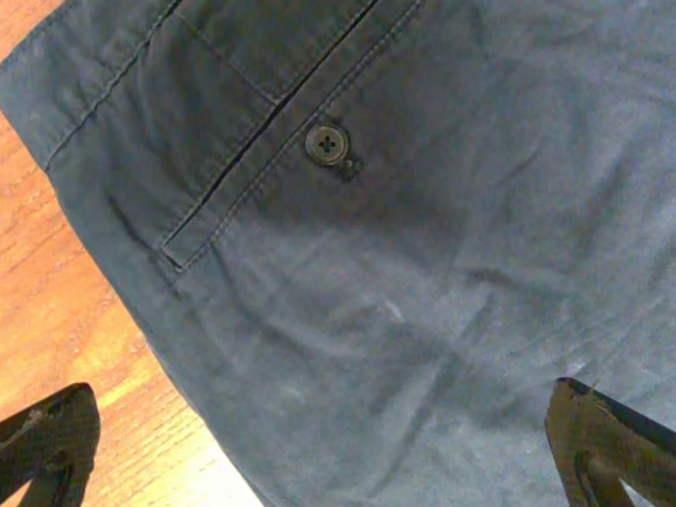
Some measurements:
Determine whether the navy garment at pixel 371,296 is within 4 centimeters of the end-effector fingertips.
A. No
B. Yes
A
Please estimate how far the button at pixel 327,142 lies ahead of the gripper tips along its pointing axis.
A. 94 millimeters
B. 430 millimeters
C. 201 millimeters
A
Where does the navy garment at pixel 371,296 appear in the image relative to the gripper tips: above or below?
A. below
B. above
B
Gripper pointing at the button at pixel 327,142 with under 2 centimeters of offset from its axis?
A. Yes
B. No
B
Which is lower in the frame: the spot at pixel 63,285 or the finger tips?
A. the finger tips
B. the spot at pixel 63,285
A
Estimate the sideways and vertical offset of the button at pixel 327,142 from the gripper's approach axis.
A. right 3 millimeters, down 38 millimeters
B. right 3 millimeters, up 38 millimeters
B
